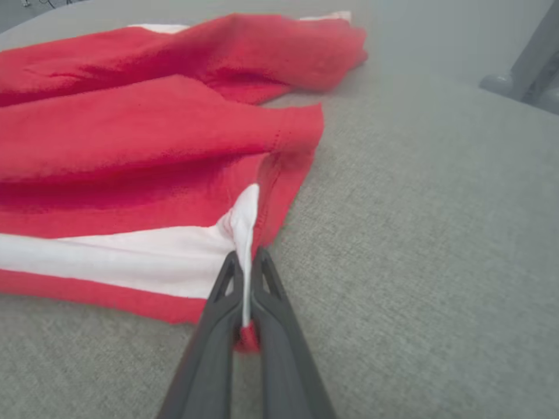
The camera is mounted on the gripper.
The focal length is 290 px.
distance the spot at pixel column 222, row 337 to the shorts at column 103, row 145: 99 millimeters
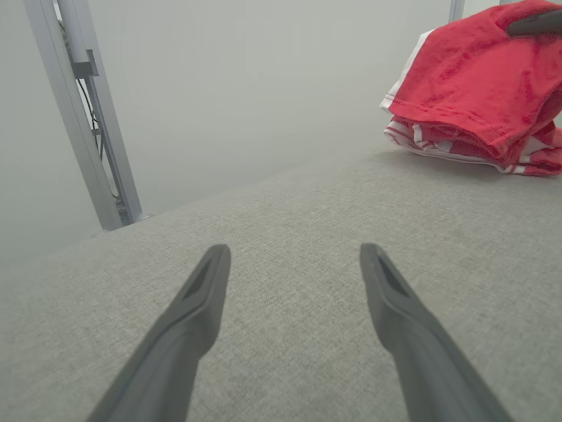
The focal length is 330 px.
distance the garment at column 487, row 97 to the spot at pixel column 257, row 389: 315 millimeters
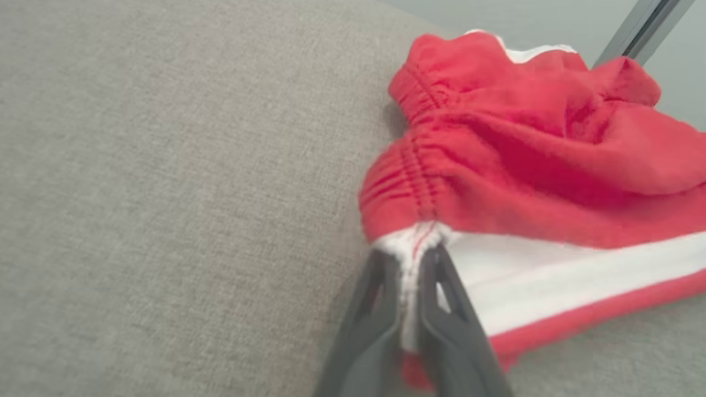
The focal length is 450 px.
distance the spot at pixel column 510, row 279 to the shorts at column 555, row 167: 55 millimeters
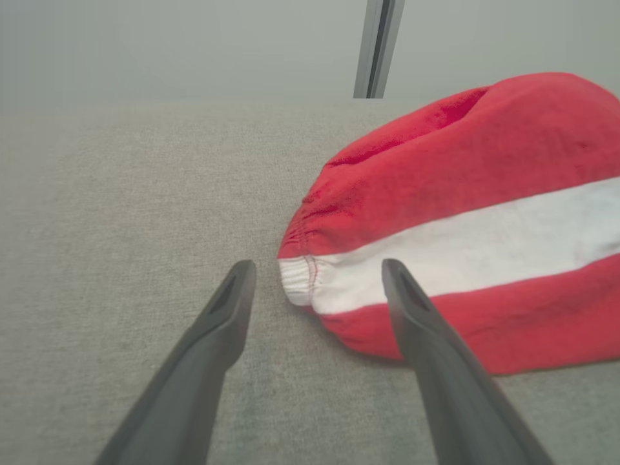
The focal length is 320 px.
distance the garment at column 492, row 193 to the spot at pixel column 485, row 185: 5 millimeters
